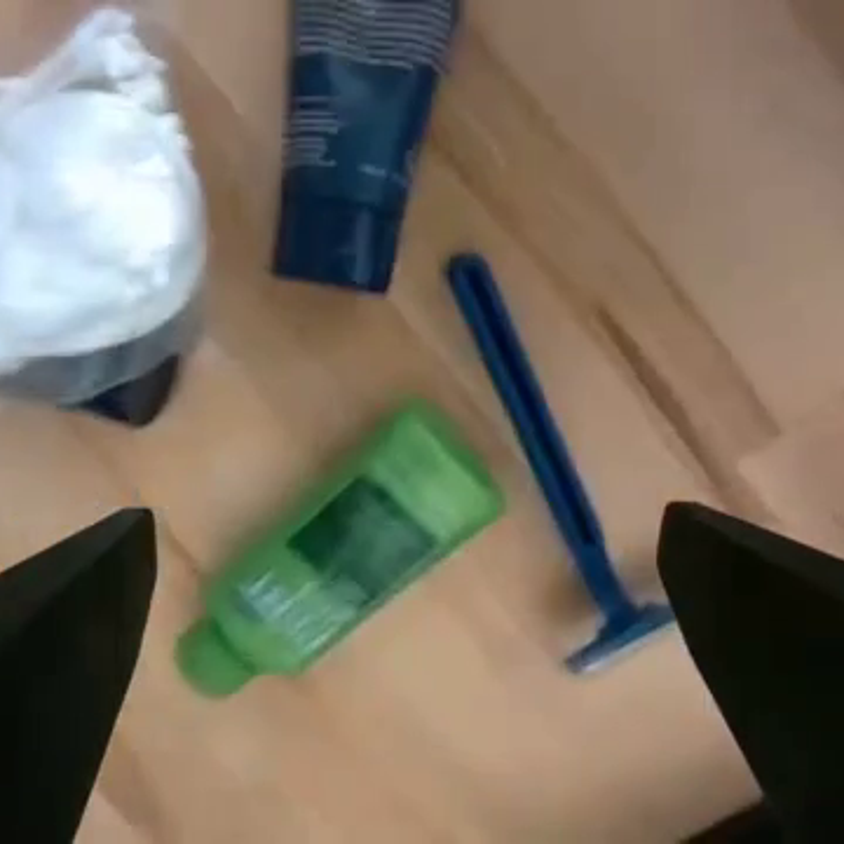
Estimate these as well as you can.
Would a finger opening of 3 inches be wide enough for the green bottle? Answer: yes
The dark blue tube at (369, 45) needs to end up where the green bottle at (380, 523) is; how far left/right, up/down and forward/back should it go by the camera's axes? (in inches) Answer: 0 right, 4 down, 1 forward
